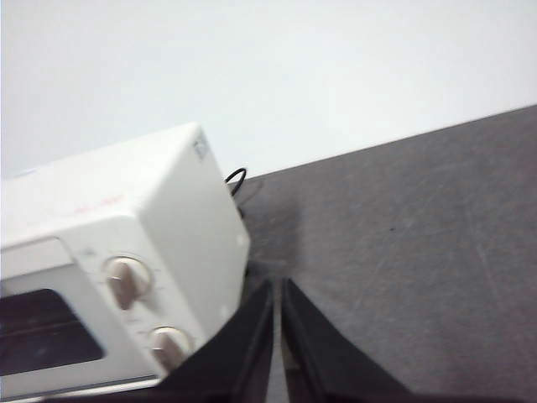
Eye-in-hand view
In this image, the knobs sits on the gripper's left.
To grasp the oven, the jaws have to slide left.
